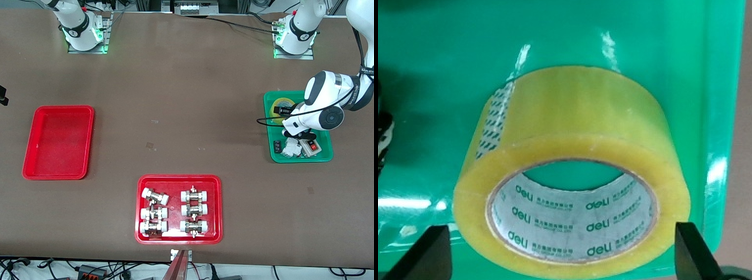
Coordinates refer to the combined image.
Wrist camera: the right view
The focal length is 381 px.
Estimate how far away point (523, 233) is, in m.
0.20
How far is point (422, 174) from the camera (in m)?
0.22
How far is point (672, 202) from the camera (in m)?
0.17
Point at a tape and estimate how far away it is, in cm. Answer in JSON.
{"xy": [567, 172], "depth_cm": 22.3}
